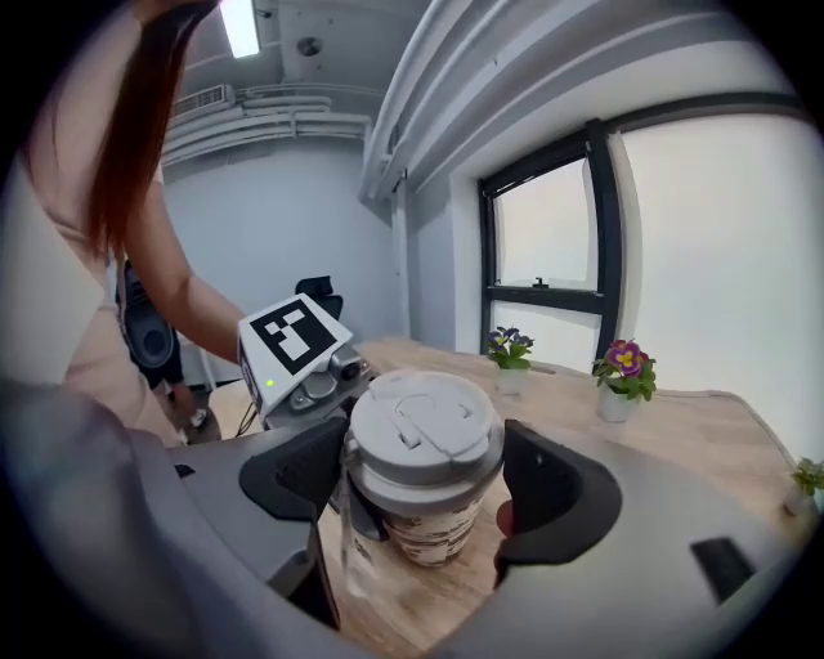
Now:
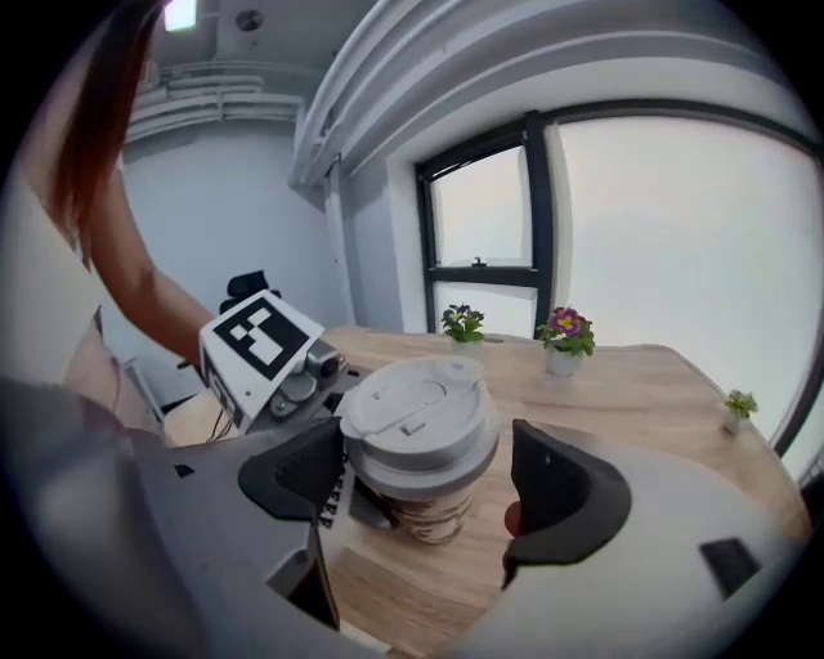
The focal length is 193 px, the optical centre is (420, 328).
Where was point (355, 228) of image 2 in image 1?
[419, 243]
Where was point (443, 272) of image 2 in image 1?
[502, 291]
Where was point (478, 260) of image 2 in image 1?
[539, 281]
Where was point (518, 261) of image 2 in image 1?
[582, 285]
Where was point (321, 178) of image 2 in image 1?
[388, 193]
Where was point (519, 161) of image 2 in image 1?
[583, 175]
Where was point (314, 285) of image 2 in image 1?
[376, 293]
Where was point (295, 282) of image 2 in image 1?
[359, 291]
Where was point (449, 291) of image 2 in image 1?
[507, 312]
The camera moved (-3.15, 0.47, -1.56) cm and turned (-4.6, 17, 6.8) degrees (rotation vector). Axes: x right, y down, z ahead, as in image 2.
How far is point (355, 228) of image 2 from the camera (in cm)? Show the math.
In image 1: (419, 243)
Lens distortion: too large to triangulate
Depth ≈ 173.0 cm
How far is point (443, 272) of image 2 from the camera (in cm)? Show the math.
In image 1: (502, 291)
Lens distortion: small
Corrected for the turn = (502, 291) rotated by (4.6, -17, -6.8) degrees = (436, 272)
Parallax in x = 436 - 443 = -7 px, too small to triangulate
Depth ≈ 143.8 cm
